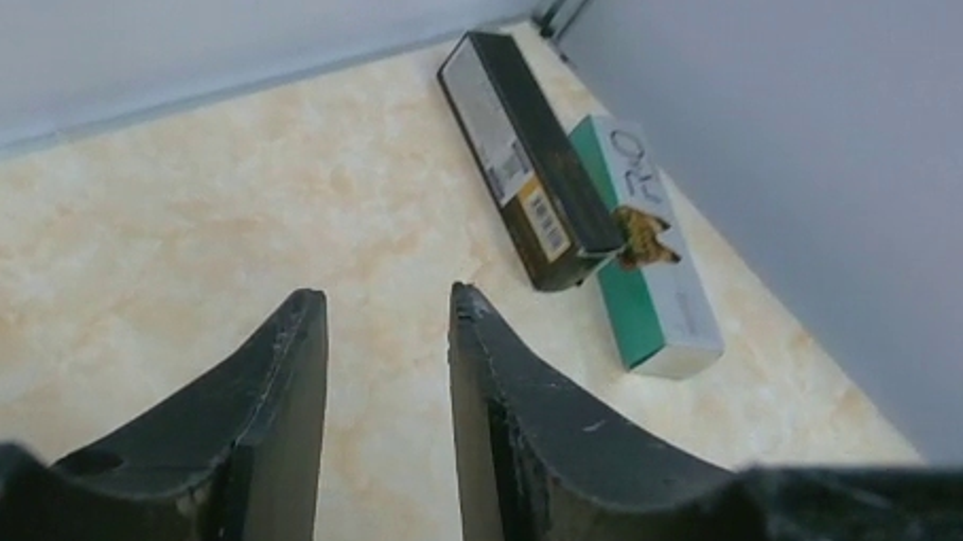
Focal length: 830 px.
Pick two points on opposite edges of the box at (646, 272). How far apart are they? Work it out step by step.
True size ≈ 18.7 cm
Edge pixels: (596, 120), (682, 378)
Apparent size = sqrt((682 - 596)^2 + (378 - 120)^2) = 272 px
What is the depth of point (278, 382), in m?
0.10
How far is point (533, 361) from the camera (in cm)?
10.6
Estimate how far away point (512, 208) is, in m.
0.54
